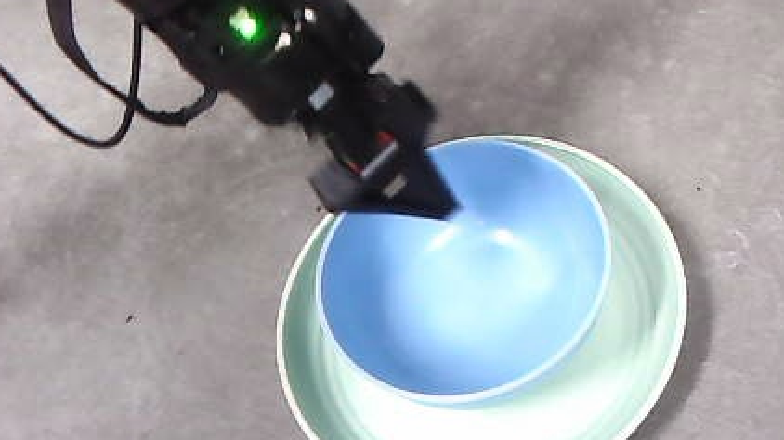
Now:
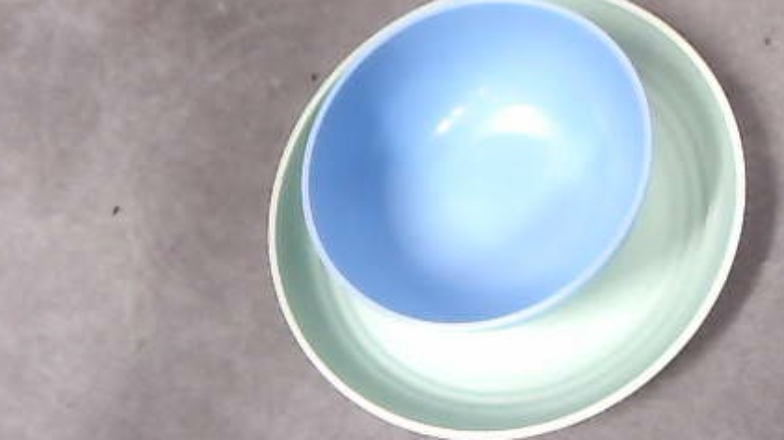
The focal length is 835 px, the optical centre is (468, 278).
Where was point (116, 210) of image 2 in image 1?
[130, 318]
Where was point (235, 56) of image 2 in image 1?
[249, 190]
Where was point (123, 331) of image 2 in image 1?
[128, 424]
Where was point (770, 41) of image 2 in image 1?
[700, 188]
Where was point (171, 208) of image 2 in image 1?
[182, 316]
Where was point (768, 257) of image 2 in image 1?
[706, 358]
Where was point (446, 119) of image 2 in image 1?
[434, 243]
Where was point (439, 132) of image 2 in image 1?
[431, 250]
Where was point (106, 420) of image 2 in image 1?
out of view
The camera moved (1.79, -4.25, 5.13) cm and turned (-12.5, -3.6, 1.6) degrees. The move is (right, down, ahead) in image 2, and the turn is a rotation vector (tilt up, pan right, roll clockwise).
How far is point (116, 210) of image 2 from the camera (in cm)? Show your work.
In image 1: (130, 318)
Lens distortion: small
Corrected for the turn = (130, 318) rotated by (12.5, 3.6, -1.6) degrees = (185, 144)
Parallax in x = 185 - 116 = 69 px
Pixels from centre = 185 - 468 = -283 px
Depth = (focal length · move right - pixels from centre · move ahead) / parallax = (835 · 1.79 - (-283) · 5.13) / 69 = (1494.65 - (-1451.79)) / 69 = 2946.44 / 69 = 42.7 cm
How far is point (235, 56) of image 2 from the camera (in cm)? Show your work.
In image 1: (249, 190)
Lens distortion: small
Corrected for the turn = (249, 190) rotated by (12.5, 3.6, -1.6) degrees = (290, 7)
Parallax in x = 290 - 235 = 55 px
Pixels from centre = 290 - 468 = -178 px
Depth = (focal length · move right - pixels from centre · move ahead) / parallax = (835 · 1.79 - (-178) · 5.13) / 55 = (1494.65 - (-913.14)) / 55 = 2407.79 / 55 = 43.8 cm
